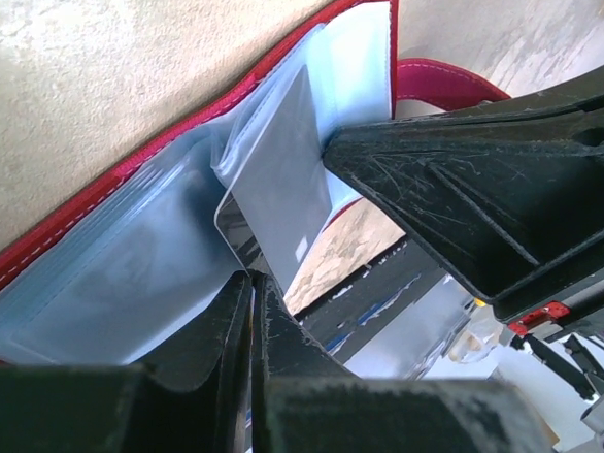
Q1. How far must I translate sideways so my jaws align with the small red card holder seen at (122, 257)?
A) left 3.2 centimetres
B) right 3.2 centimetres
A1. A

